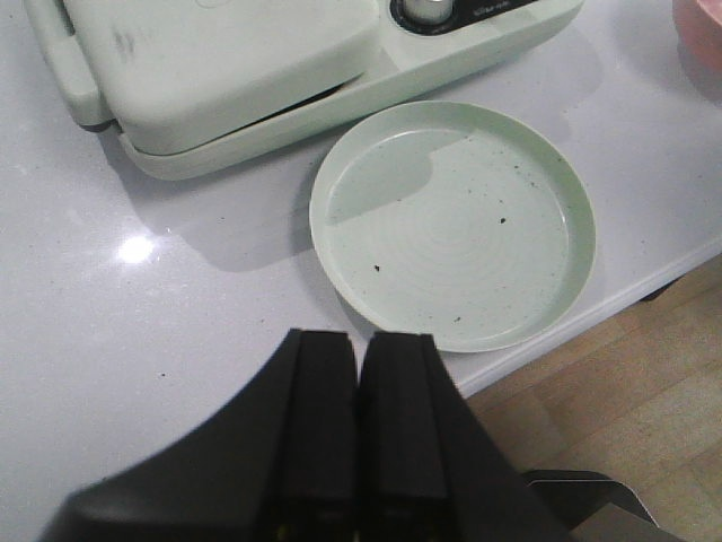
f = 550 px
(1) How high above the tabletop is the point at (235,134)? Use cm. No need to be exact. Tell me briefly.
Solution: Relative to the tabletop, the height of the point at (235,134) is 6 centimeters.
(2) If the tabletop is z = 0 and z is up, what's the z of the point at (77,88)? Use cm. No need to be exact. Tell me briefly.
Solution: The point at (77,88) is 8 centimeters above the tabletop.
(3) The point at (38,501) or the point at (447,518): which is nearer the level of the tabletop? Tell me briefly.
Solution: The one that's lower is the point at (38,501).
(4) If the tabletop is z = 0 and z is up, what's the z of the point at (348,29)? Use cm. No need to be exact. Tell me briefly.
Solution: Relative to the tabletop, the height of the point at (348,29) is 10 centimeters.
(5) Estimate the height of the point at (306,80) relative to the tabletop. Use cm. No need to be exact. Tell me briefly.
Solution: Relative to the tabletop, the height of the point at (306,80) is 8 centimeters.
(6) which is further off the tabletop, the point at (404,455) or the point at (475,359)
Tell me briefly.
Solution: The one that's higher is the point at (404,455).
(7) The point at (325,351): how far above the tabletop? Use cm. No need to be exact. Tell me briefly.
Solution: Relative to the tabletop, the height of the point at (325,351) is 22 centimeters.
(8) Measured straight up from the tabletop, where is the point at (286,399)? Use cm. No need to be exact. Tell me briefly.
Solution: Relative to the tabletop, the height of the point at (286,399) is 24 centimeters.
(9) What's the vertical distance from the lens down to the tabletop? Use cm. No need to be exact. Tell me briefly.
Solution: The camera is 33 centimeters above the tabletop.
